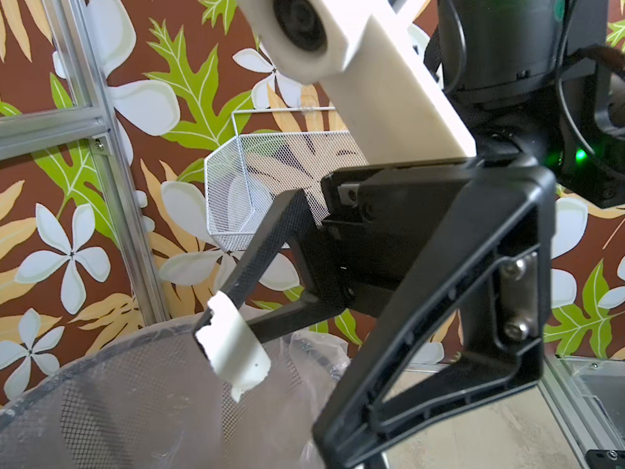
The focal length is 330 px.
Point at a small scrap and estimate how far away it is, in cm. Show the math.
Position in the image: (232, 350)
Endpoints: (208, 359), (251, 330)
Size in pixels = √((251 - 208)² + (359 - 330)²) = 52 px
True size ≈ 2.0 cm
Depth = focal length × true size / size in pixels = 330 × 2.0 / 52 = 12.7 cm
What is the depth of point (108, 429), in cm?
26.9
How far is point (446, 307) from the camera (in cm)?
8.4
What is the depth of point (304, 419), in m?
0.25
